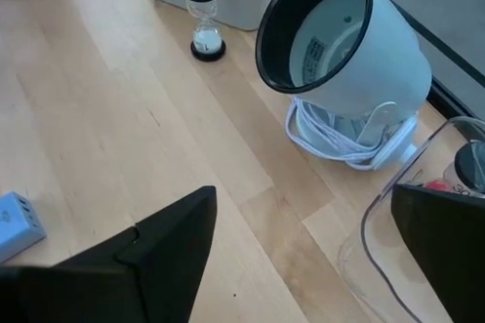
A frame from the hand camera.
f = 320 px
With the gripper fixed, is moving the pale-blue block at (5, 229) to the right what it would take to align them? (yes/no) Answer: yes
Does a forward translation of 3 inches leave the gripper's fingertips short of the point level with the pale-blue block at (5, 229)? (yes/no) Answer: yes
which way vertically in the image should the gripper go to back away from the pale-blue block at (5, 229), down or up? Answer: up
